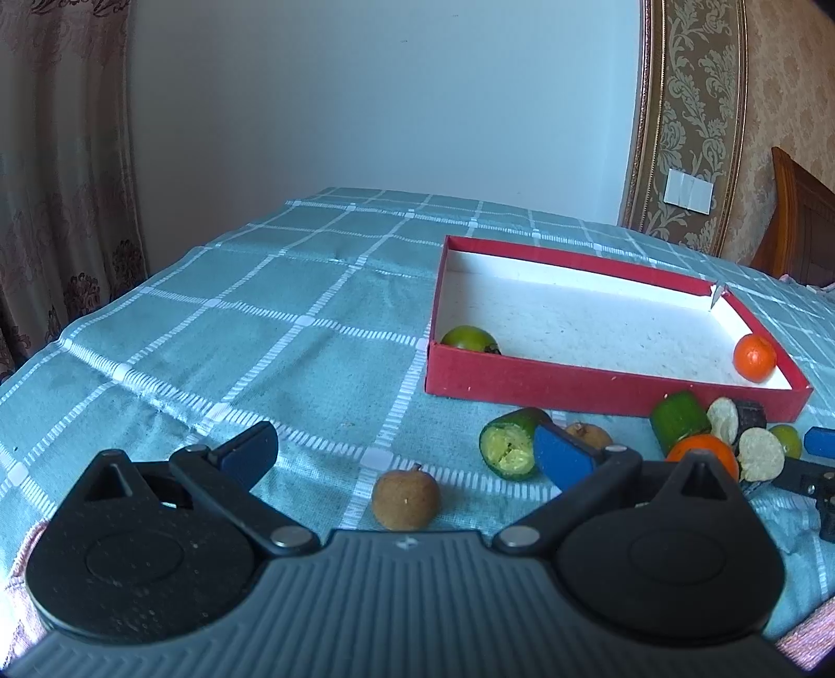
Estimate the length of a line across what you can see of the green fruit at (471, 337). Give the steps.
Real span ≈ 2.9 cm
Opposite edges: (445, 333), (496, 342)
Apparent span = √((496 - 445)² + (342 - 333)²) = 52 px
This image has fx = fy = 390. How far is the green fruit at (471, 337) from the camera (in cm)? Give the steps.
Depth = focal length · real span / apparent span = 390 · 2.9 / 52 = 21.8 cm
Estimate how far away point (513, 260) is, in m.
0.352
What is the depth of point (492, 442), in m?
0.168
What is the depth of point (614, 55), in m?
0.646
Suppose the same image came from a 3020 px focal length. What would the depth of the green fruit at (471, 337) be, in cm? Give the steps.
Depth = focal length · real span / apparent span = 3020 · 2.9 / 52 = 168.4 cm
